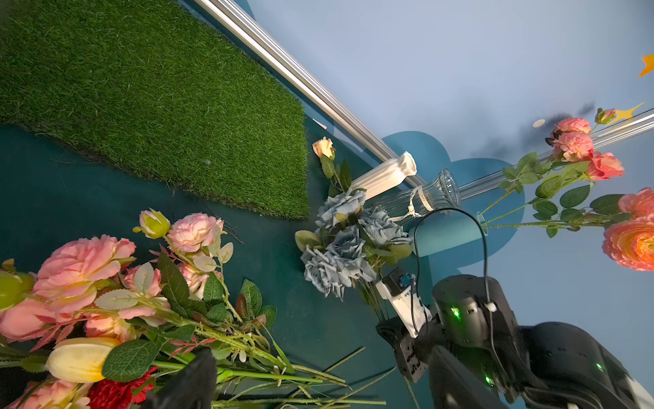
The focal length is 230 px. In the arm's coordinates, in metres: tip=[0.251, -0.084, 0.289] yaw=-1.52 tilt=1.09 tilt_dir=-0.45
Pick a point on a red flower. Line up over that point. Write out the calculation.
Red flower: at (110, 394)
Where the gripper would land: (172, 340)
Error right in the image ≈ -0.051 m
Error up in the image ≈ -0.037 m
Image right, in the arm's axes = (cos(yaw), sin(yaw)) = (cos(-1.52), sin(-1.52)) = (0.051, -0.999)
Image up, in the arm's axes = (-sin(yaw), cos(yaw)) = (0.999, 0.051)
Move = error right × image right + error up × image up = -0.051 × (0.051, -0.999) + (-0.037) × (0.999, 0.051) = (-0.040, 0.049) m
Target = tip + move = (0.251, -0.084) + (-0.040, 0.049) = (0.211, -0.035) m
Length of the move = √((-0.040)² + 0.049²) = 0.063 m
Lined up before moving (within 0.02 m)? 0.063 ≥ 0.02, so no
